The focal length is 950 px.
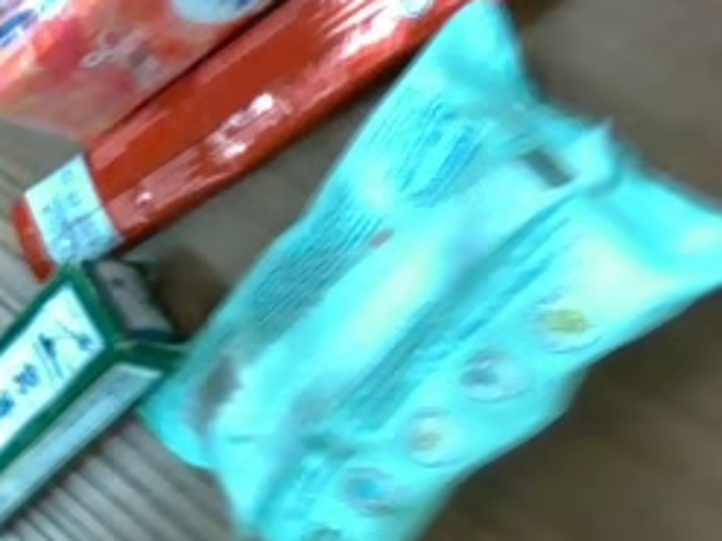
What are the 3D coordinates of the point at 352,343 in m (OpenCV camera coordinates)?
(-0.003, 0.016, 0.206)

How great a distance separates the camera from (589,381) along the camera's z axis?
0.22 meters

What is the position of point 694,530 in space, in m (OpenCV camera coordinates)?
(0.071, 0.057, 0.215)

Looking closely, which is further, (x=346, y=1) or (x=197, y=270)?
(x=197, y=270)

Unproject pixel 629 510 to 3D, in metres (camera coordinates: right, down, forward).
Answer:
(0.058, 0.053, 0.219)

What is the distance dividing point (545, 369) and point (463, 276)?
0.081 feet

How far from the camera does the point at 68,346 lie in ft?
0.76

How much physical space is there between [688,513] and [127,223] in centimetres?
15.2

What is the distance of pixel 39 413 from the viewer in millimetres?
234

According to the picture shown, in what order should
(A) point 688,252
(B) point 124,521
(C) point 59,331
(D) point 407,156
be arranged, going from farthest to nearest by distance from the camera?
(B) point 124,521 > (C) point 59,331 > (D) point 407,156 > (A) point 688,252

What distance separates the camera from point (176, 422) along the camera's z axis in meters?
0.24

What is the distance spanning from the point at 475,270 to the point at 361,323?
0.03 m

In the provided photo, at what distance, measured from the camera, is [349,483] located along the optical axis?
0.673ft

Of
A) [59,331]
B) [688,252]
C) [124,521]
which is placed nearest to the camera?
[688,252]

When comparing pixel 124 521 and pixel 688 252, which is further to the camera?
pixel 124 521

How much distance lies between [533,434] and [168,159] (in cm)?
11.4

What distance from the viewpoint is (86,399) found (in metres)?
0.23

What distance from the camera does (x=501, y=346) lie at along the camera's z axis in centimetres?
19.8

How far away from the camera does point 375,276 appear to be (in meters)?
0.20

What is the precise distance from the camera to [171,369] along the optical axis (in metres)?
0.24

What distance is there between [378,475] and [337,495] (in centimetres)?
1.0

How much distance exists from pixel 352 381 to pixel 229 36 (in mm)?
95
